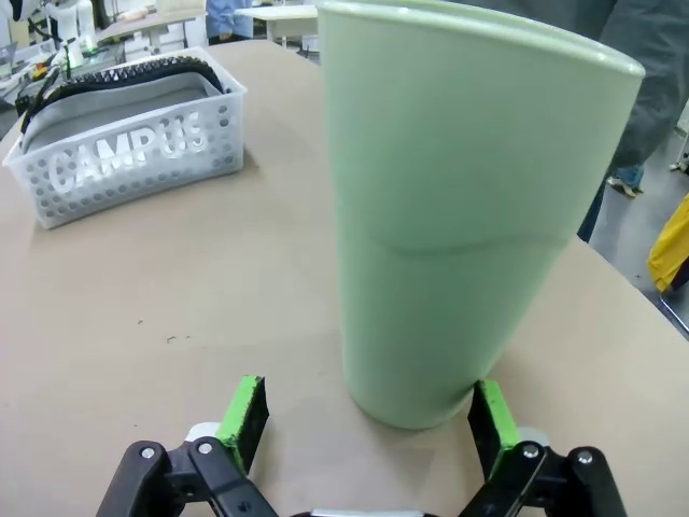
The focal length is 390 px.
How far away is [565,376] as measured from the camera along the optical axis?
0.512 ft

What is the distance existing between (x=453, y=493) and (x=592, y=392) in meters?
0.081

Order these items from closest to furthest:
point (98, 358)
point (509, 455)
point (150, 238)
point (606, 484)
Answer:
point (606, 484) → point (509, 455) → point (98, 358) → point (150, 238)

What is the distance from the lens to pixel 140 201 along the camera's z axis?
0.964 feet

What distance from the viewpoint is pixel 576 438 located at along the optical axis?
0.133 m

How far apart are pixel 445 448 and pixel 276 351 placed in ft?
0.300

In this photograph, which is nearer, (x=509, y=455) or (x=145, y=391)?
(x=509, y=455)

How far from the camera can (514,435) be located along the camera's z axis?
0.097 m

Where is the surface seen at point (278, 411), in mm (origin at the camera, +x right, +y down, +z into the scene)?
(-26, 61, 162)

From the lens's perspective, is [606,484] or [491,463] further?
[491,463]

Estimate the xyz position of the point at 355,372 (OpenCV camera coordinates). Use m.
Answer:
(0.007, 0.038, 0.146)

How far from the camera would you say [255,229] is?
0.262 m

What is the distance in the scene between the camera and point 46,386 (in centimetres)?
16.8

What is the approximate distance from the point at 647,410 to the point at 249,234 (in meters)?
0.255

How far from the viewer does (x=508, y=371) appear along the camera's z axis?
0.536 ft

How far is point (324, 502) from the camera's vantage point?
0.131 meters

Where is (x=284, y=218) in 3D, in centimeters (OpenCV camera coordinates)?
(-3.7, -3.7, 27.0)

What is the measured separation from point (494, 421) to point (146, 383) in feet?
0.520

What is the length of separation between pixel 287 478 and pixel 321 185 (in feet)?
0.713

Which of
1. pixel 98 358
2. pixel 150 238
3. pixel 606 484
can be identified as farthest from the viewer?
pixel 150 238

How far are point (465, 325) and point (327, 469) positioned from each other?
0.272ft

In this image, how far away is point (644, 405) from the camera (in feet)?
0.444

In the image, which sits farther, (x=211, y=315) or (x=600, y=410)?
(x=211, y=315)
